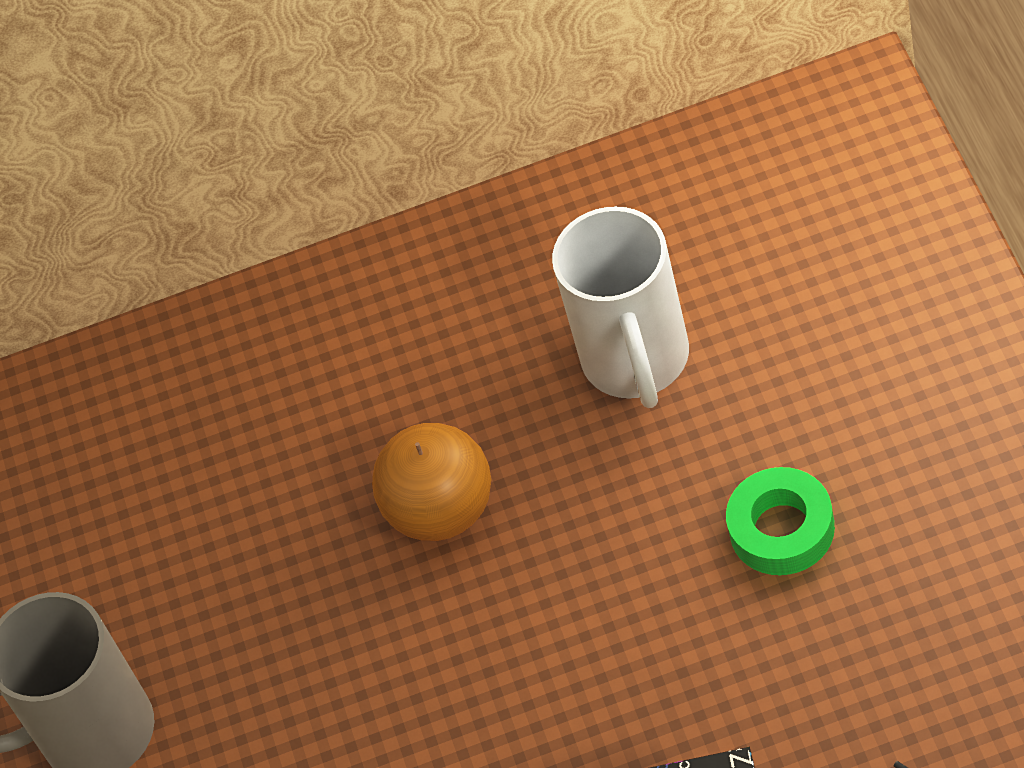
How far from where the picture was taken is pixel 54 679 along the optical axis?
69.34 inches

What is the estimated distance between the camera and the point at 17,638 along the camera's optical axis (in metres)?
1.712

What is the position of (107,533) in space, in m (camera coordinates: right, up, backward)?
(-0.244, -0.090, -1.836)

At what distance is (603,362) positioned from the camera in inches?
70.70

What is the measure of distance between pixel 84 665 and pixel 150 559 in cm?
8.7

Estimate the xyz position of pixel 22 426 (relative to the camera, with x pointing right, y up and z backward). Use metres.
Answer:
(-0.304, -0.026, -1.891)

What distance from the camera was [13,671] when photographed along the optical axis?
5.636 feet

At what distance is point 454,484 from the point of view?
174.6 cm

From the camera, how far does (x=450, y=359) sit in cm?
186.1

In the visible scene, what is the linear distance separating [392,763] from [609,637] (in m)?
0.143

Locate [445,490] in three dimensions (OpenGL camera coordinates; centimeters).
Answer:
(-3.8, -6.1, -174.5)

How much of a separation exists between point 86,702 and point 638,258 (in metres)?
0.419

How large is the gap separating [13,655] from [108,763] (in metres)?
0.083

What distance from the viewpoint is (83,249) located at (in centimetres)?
186.5

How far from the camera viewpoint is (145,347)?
1907 mm

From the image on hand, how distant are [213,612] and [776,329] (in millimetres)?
376

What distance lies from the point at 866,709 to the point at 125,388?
51.5cm

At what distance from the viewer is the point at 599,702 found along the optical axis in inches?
67.55
